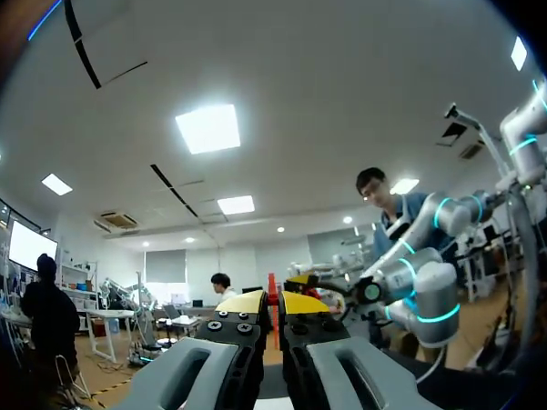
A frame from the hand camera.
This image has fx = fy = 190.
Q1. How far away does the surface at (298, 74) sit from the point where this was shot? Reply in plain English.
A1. The distance from the camera to the surface at (298, 74) is 53.5 in.

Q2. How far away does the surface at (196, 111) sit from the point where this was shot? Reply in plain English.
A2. The distance from the camera to the surface at (196, 111) is 59.7 in.

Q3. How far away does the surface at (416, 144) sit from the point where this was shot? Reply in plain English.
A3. The distance from the camera to the surface at (416, 144) is 91.9 in.

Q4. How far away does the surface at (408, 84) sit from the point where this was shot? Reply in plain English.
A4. The distance from the camera to the surface at (408, 84) is 53.4 in.

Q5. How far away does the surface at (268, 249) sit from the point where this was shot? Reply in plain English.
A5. The distance from the camera to the surface at (268, 249) is 198.4 in.

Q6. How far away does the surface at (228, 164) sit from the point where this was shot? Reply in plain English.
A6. The distance from the camera to the surface at (228, 164) is 93.3 in.

